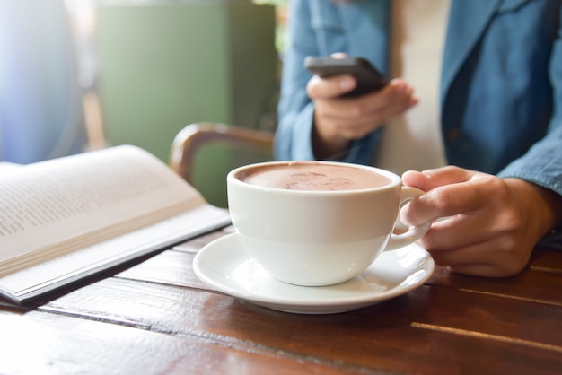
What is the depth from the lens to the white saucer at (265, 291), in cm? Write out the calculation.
Edges: (192, 263), (431, 275)
True size parallel to the image plane ≈ 19.7 cm
Size in pixels = √((431 − 192)² + (275 − 263)²) = 239 px
Focal length ≈ 530 px
Depth = focal length × true size / size in pixels = 530 × 19.7 / 239 = 43.7 cm
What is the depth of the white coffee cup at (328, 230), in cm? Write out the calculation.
Edges: (232, 223), (430, 223)
True size parallel to the image plane ≈ 15.2 cm
Size in pixels = 430 − 232 = 198 px
Depth = focal length × true size / size in pixels = 530 × 15.2 / 198 = 40.7 cm
